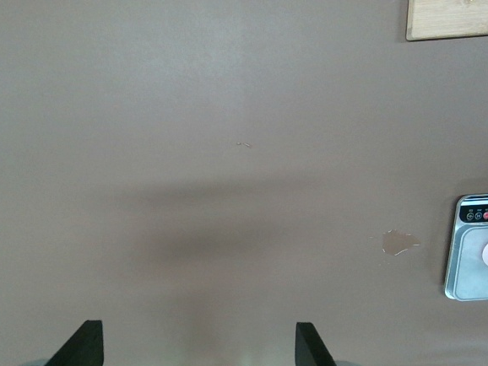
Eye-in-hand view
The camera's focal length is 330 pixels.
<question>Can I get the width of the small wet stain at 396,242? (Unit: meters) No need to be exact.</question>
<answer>Approx. 0.05 meters.</answer>
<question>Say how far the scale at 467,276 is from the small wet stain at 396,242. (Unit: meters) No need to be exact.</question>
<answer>Approx. 0.13 meters.</answer>
